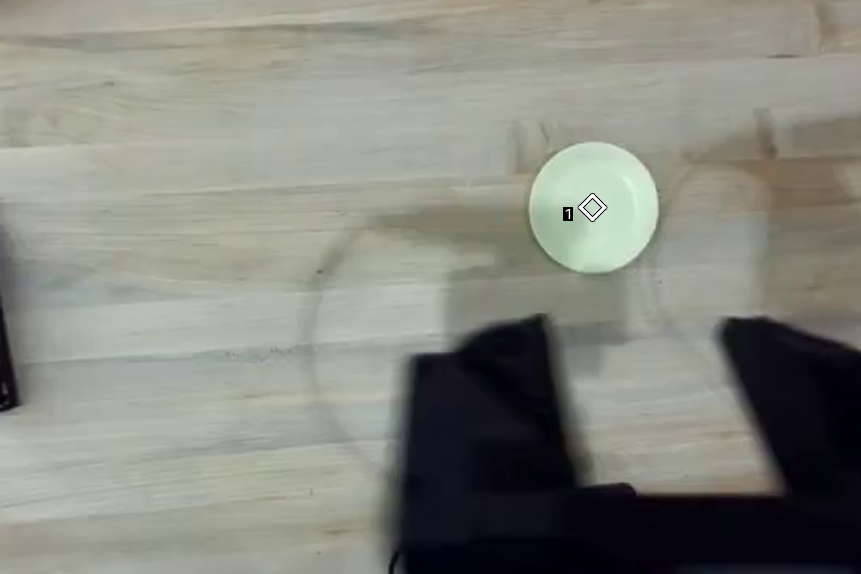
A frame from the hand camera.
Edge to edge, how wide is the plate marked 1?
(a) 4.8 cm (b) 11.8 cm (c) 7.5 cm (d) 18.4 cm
b
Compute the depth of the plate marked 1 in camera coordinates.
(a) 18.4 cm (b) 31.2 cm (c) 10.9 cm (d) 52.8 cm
d
